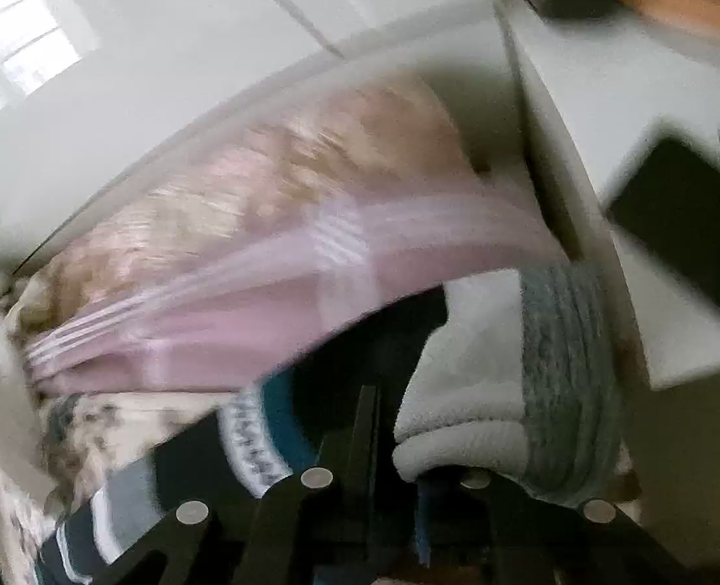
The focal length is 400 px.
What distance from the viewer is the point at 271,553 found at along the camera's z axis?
0.175 feet

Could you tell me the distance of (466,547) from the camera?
0.060m

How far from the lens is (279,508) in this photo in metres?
0.066

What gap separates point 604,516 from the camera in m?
0.055

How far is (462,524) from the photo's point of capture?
6.5 centimetres

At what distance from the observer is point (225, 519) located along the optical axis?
0.215 feet

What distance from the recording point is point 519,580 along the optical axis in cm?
4.5

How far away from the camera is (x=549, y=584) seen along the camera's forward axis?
4.2cm
